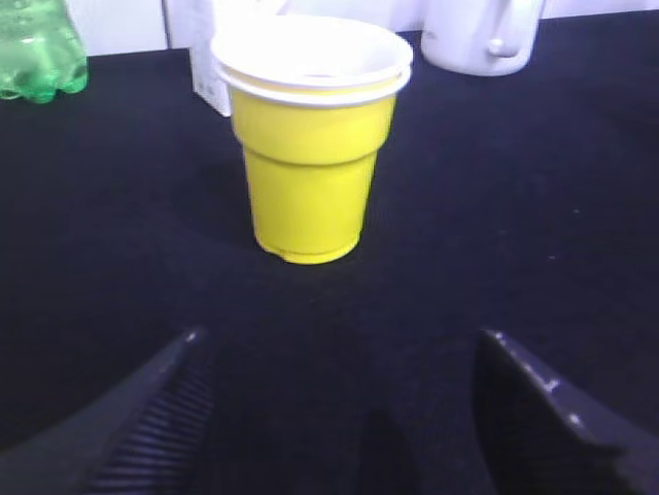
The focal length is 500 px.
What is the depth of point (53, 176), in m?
0.252
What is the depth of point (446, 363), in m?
0.172
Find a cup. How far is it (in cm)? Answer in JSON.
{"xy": [472, 36], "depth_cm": 38.8}
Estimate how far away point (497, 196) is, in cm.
25.7
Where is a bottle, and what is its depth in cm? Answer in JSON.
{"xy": [42, 52], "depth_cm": 30.8}
